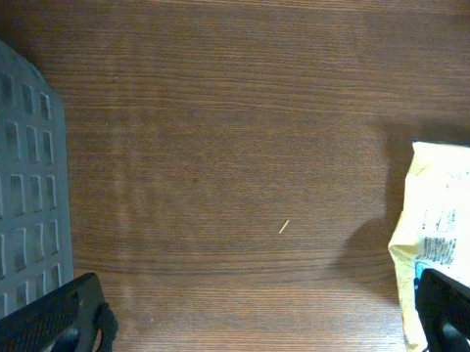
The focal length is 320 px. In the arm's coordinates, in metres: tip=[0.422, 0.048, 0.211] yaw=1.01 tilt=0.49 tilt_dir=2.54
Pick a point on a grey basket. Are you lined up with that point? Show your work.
Grey basket: at (10, 250)
Going straight down, the gripper lands at: (256, 217)
Gap right in the image: about -0.170 m
Gap up in the image: about -0.015 m
Image right, in the arm's axes = (cos(yaw), sin(yaw)) = (cos(1.01), sin(1.01)) = (0.532, 0.847)
Image up, in the arm's axes = (-sin(yaw), cos(yaw)) = (-0.847, 0.532)
Move = gap right * image right + gap up * image up = -0.170 * (0.532, 0.847) + (-0.015) * (-0.847, 0.532) = (-0.078, -0.152) m
New position = tip + move = (0.422, 0.048) + (-0.078, -0.152) = (0.344, -0.104) m
Length of the move = sqrt((-0.078)^2 + (-0.152)^2) = 0.171 m
Lined up (within 0.02 m)? 0.171 >= 0.02, so no
